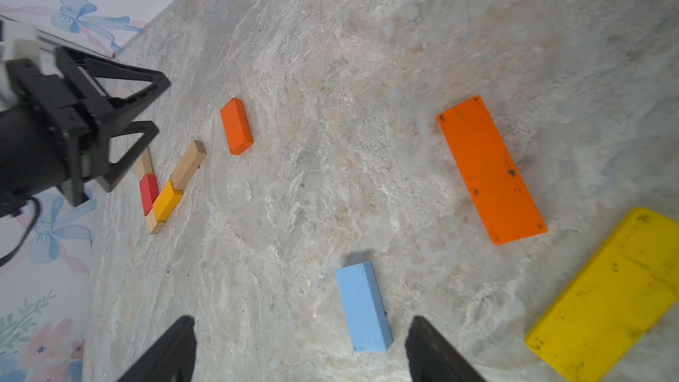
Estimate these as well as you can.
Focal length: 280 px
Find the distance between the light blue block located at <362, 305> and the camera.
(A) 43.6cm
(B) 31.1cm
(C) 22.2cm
C
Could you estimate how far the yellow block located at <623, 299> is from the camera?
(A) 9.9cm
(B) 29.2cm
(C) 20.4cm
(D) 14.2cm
D
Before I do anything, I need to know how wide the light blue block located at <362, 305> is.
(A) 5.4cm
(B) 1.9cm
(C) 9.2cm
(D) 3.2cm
D
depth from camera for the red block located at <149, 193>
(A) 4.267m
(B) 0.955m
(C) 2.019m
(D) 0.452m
D
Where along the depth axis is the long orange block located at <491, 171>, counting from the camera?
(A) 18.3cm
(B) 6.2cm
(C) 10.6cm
A
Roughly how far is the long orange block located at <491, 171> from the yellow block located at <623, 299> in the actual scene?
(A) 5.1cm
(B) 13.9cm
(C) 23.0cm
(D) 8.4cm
D
